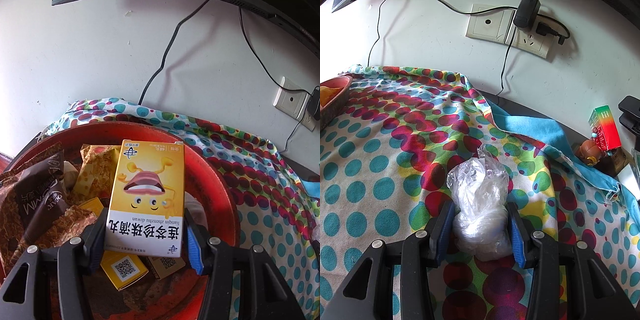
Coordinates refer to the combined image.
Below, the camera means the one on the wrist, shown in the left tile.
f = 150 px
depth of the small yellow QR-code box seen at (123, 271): 9 cm.
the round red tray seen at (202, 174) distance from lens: 22 cm.
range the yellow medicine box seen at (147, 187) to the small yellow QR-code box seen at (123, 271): 7 cm.
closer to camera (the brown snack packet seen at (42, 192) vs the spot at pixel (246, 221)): The brown snack packet seen at (42, 192).
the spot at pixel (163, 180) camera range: 10 cm.
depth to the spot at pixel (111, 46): 28 cm.
